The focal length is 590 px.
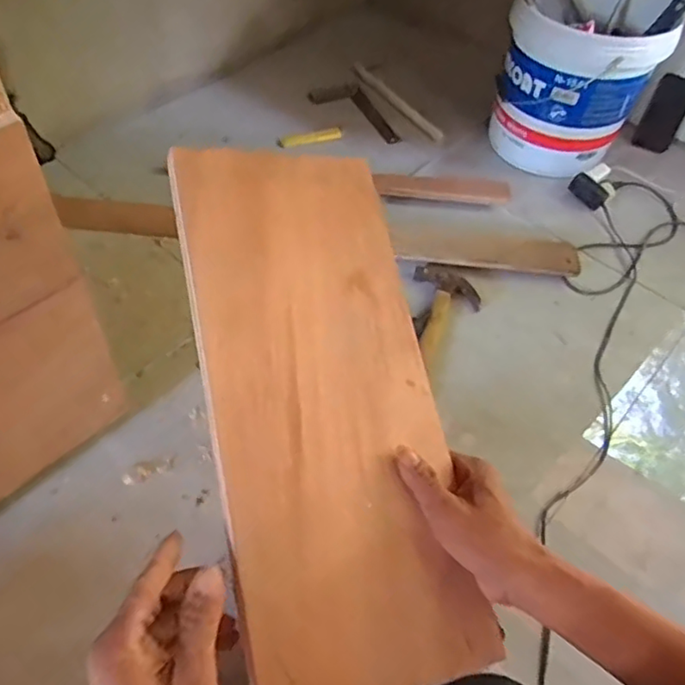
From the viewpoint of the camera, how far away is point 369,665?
40.6cm

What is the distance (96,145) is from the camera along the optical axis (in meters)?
1.247

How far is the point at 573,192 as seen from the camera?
4.177 ft

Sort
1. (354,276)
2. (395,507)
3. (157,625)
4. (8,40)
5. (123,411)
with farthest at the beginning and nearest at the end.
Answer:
(8,40) > (123,411) > (354,276) > (395,507) > (157,625)

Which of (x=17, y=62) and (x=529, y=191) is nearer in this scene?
(x=17, y=62)

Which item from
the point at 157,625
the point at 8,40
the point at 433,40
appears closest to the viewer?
the point at 157,625

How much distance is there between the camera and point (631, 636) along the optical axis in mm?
418

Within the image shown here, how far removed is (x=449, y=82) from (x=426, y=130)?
1.233 ft

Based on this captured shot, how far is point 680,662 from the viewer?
1.331 feet

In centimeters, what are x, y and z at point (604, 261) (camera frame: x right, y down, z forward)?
(49.5, -15.5, 116.1)

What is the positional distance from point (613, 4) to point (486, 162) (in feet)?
1.275

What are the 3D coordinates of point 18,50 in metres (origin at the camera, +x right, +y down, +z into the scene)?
(-0.596, -0.537, 1.033)

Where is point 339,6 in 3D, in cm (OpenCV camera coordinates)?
(-0.7, -87.9, 152.0)

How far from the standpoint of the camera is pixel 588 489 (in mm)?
879

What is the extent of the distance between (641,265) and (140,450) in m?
1.006

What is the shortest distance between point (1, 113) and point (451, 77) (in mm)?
1413

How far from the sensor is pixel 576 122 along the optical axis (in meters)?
1.209

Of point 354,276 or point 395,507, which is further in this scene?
point 354,276

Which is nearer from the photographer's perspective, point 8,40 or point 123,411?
point 123,411

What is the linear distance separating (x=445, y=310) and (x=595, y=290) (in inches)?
11.07

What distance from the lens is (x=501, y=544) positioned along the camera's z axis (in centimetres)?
44.1

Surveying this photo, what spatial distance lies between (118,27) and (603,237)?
1106mm

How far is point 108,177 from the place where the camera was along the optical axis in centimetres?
118.1
